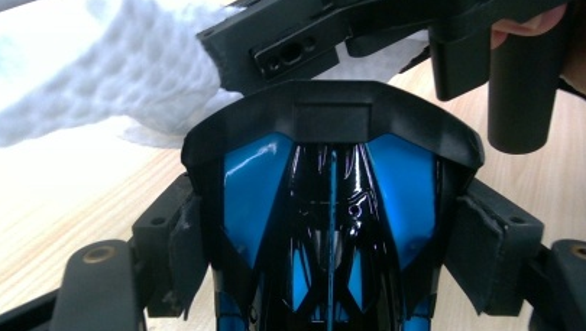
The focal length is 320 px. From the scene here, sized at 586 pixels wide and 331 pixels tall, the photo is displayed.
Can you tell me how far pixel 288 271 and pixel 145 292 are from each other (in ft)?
0.105

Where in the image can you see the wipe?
(113,78)

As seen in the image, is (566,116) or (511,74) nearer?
(511,74)

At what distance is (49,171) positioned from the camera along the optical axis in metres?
0.222

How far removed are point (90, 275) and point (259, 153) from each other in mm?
41

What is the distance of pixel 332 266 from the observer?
0.075 m

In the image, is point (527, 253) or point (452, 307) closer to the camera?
point (527, 253)

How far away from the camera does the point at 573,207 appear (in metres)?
0.255

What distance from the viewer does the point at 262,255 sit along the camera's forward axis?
0.254ft

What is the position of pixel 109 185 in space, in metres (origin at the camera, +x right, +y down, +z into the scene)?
(-0.130, 0.014, 0.220)

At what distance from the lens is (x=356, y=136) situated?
0.071 metres

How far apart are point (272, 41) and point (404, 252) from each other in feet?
0.204

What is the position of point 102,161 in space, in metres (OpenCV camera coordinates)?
(-0.142, -0.003, 0.232)

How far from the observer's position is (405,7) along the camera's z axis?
7.0cm

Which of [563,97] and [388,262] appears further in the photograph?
[563,97]

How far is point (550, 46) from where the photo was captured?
11.8 cm

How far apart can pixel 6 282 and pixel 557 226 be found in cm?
37.2

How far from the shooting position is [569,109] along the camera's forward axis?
33.9cm
